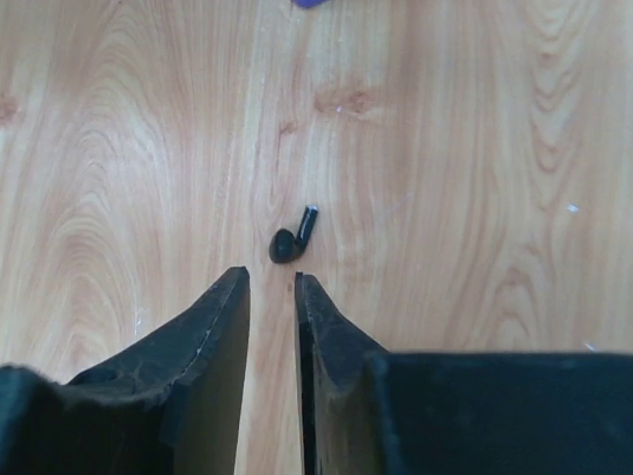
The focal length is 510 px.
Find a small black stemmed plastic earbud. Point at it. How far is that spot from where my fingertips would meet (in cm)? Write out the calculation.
Where the fingertips would meet: pixel (270, 283), depth: about 14.9 cm
Small black stemmed plastic earbud: pixel (290, 243), depth: about 23.7 cm
Forward = object depth - fingertip depth = 23.7 - 14.9 = 8.8 cm
Right of the fingertips: about 0.6 cm
Down from the fingertips: about -0.8 cm
Distance = sqrt(forward^2 + right^2 + down^2) = sqrt(8.8^2 + 0.6^2 + (-0.8)^2) = 8.9 cm
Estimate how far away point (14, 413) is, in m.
0.033
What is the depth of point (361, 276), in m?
0.239
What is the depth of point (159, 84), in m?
0.251
